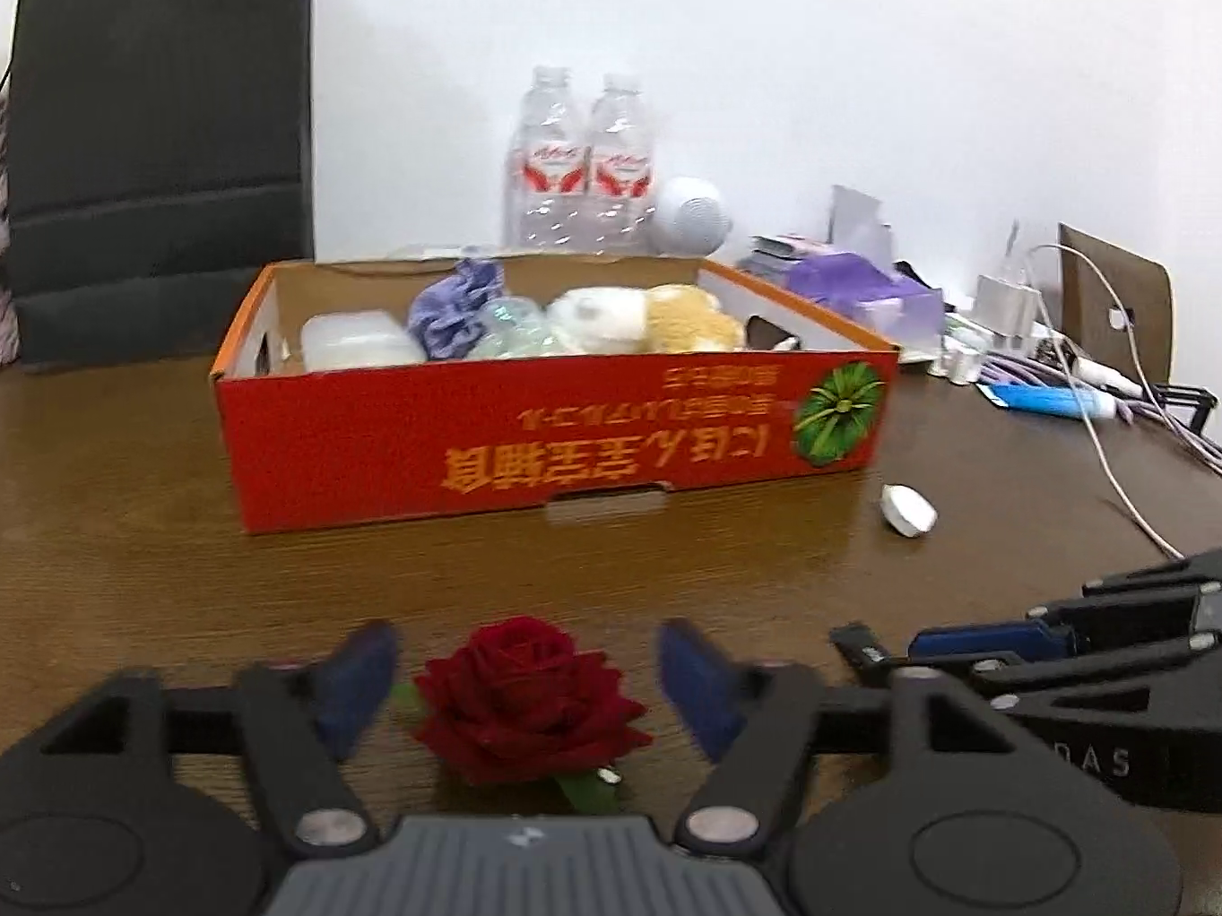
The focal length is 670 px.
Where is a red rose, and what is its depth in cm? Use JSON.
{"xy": [520, 705], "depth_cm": 13.7}
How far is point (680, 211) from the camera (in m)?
0.567
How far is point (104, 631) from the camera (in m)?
0.200
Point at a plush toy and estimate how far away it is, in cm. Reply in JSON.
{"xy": [684, 317], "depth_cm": 39.8}
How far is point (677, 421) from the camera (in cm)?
28.5
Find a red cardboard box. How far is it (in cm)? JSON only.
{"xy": [470, 435], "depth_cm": 26.1}
